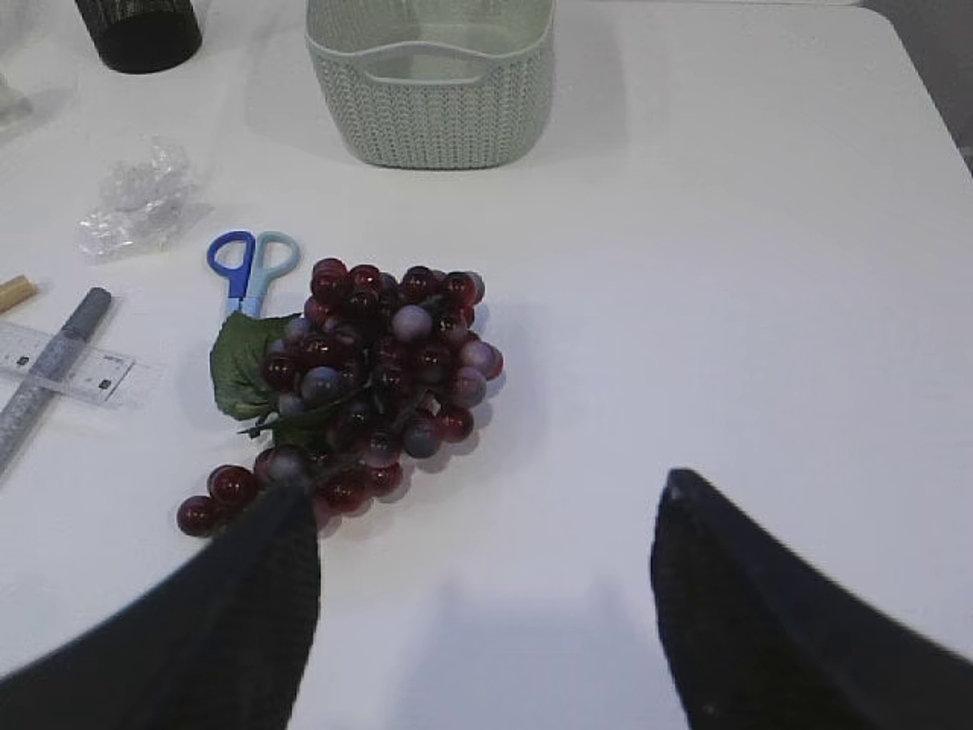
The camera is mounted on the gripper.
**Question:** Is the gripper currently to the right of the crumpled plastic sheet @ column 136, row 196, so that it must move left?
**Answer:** yep

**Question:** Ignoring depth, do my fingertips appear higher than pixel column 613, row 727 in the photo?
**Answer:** yep

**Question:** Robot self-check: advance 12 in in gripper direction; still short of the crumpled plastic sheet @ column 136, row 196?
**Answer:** yep

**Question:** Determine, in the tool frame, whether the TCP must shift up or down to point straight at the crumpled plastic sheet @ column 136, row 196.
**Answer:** down

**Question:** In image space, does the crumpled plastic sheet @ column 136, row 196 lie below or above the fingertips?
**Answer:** above

